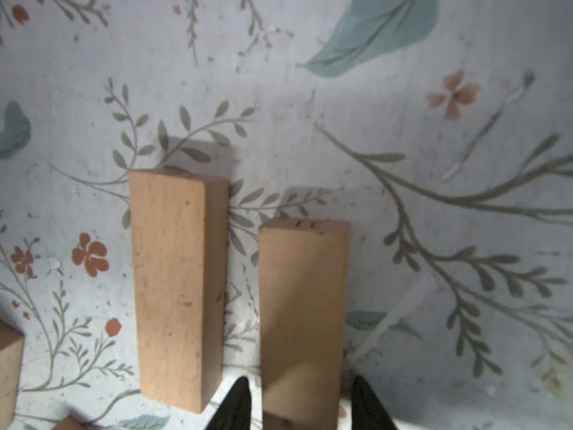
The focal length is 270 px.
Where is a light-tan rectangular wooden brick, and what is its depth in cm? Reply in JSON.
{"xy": [179, 204], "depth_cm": 7.6}
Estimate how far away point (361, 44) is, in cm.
7.1
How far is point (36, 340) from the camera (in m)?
0.12
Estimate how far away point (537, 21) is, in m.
0.06
